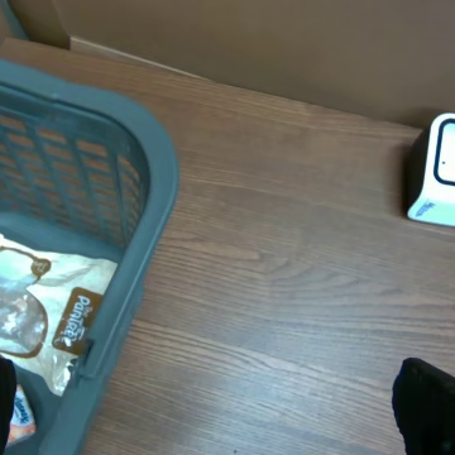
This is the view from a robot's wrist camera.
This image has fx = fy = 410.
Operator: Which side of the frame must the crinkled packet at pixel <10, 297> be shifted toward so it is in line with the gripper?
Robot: right
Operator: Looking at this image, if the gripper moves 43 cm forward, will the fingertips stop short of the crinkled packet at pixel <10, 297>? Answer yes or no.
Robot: no
